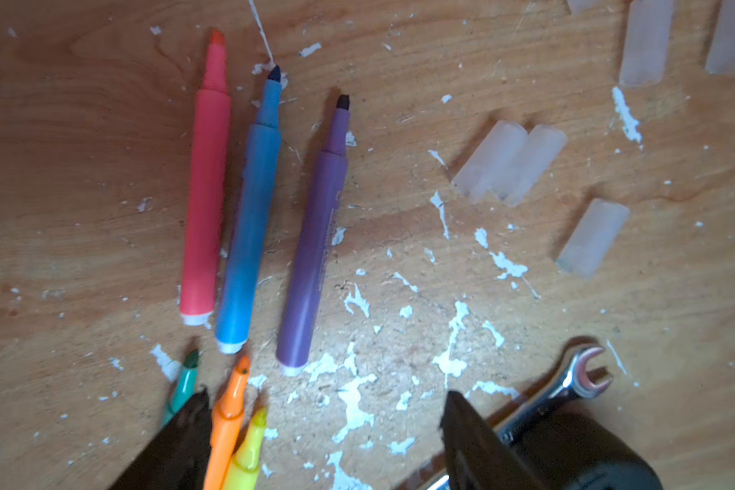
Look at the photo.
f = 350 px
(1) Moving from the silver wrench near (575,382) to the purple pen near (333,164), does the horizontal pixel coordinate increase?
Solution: No.
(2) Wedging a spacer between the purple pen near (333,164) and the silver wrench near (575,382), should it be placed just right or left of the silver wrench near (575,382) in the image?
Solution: Left.
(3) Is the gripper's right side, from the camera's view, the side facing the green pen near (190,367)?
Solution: No.
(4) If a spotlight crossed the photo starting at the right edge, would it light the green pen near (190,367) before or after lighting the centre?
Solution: After.
